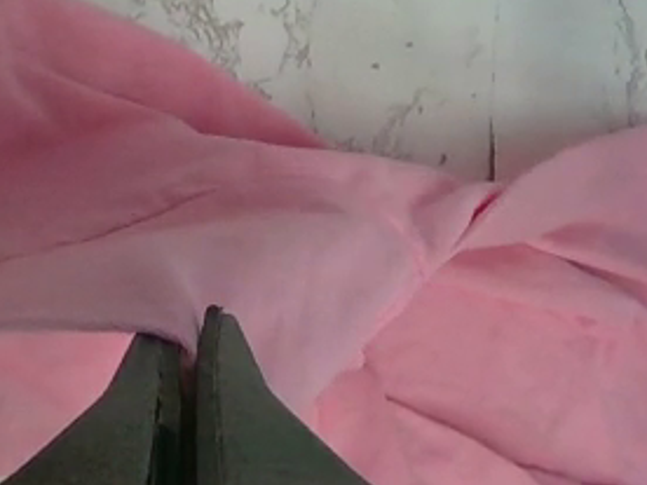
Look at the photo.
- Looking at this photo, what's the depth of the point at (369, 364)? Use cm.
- Roughly 44.4 cm
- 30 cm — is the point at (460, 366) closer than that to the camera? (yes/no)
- No
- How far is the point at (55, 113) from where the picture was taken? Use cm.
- Roughly 34.0 cm
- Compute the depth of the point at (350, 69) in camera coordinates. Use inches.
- Roughly 17.0 in
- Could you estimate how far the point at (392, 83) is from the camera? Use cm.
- Roughly 44.5 cm
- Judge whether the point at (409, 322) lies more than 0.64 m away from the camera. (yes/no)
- No
